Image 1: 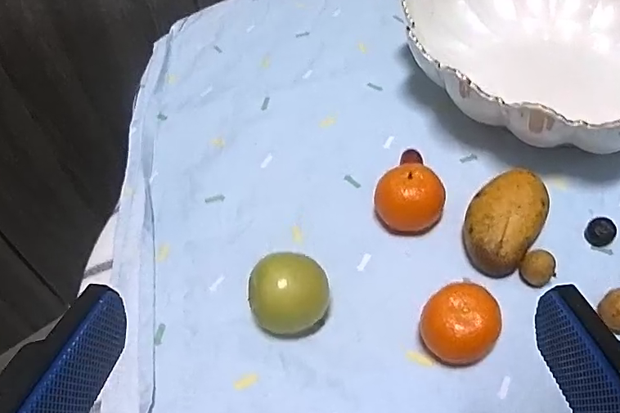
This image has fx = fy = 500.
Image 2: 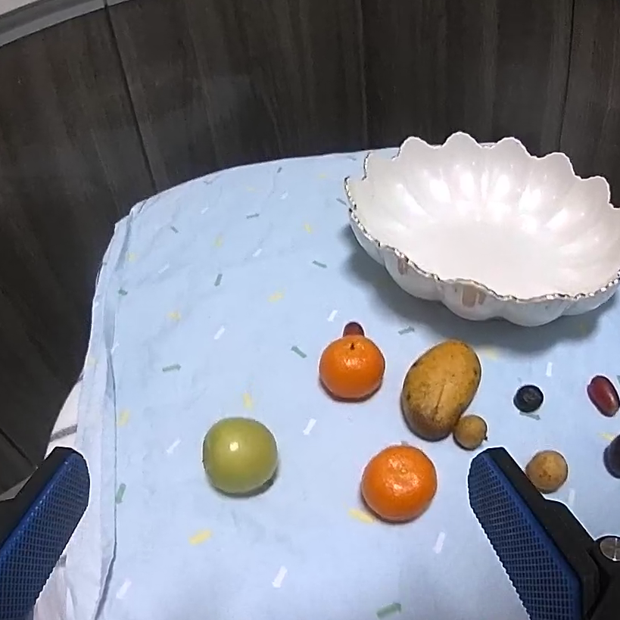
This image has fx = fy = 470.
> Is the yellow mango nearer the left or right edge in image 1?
right
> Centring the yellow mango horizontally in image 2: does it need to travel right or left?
left
